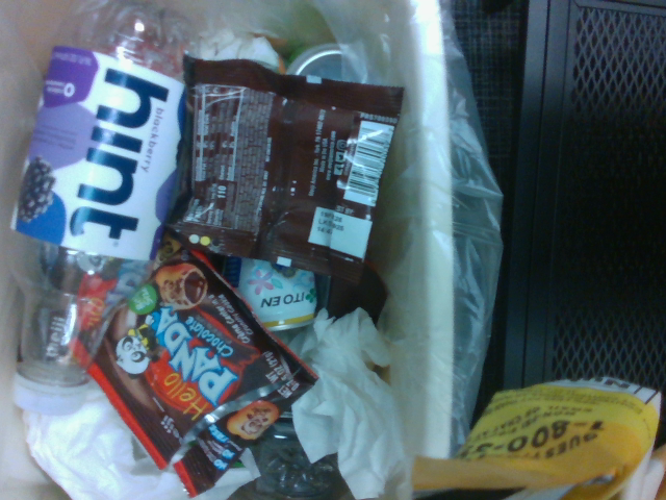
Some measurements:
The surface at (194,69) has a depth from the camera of 29.3 centimeters.
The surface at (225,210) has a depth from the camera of 30.0 centimeters.
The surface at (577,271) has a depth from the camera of 53.0 centimeters.
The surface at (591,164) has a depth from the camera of 53.1 centimeters.
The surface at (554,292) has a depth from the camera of 52.7 centimeters.
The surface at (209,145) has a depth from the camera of 29.5 centimeters.
